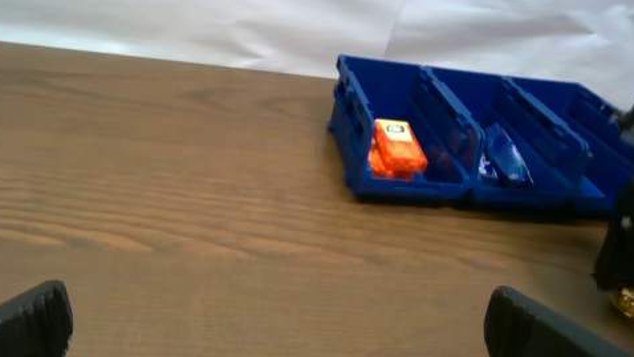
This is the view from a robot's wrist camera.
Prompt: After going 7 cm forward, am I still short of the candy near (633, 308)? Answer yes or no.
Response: yes

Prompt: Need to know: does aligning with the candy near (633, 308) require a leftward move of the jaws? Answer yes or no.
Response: no

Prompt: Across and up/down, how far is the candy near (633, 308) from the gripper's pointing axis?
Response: 27.4 cm to the right / 17.8 cm down

